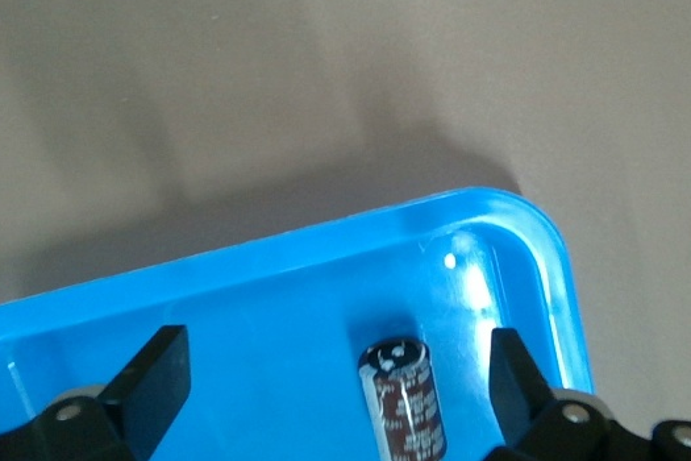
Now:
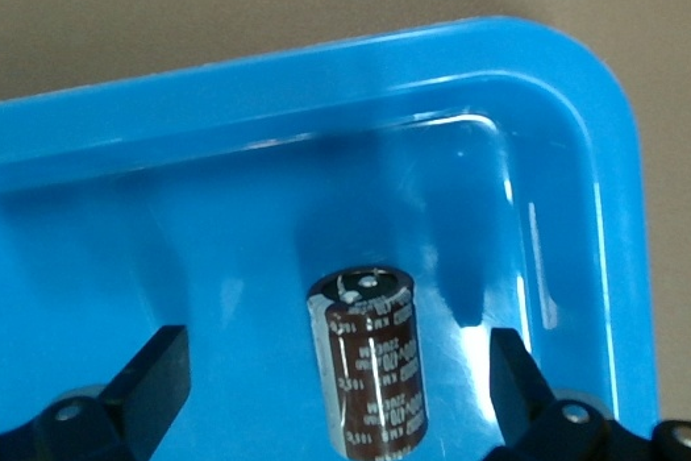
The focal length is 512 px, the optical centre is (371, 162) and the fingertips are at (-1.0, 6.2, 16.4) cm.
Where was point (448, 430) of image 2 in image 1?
[462, 444]
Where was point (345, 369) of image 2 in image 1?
[389, 416]
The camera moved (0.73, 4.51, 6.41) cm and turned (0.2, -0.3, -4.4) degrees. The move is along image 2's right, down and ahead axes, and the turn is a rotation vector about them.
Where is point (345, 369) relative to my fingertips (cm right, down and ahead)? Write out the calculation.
Same point in image 1: (389, 416)
Lens distortion: small
Without the rotation = (389, 416) rotated by (-0.2, 0.3, 4.4) degrees = (372, 419)
Disparity in y = 419 - 369 = 50 px
Pixels from centre = 419 - 162 = 257 px
Depth = (focal length * move down - pixels from centre * move ahead) / disparity = (512 * 4.51 - 257 * 6.41) / 50 = (2309.12 - 1647.37) / 50 = 661.75 / 50 = 13.2 cm
Right of the camera = (x - centre x) * depth / focal length = (345 - 371) * 13.2 / 512 = -0.7 cm
Down from the camera = (y - centre y) * depth / focal length = (369 - 162) * 13.2 / 512 = 5.3 cm
Offset = (right, down, depth) - fingertips = (-0.7, 5.3, 13.2) - (-1.0, 6.2, 16.4) = (0.3, -0.9, -3.2) cm
Would the fingertips close on that exact spot? maybe
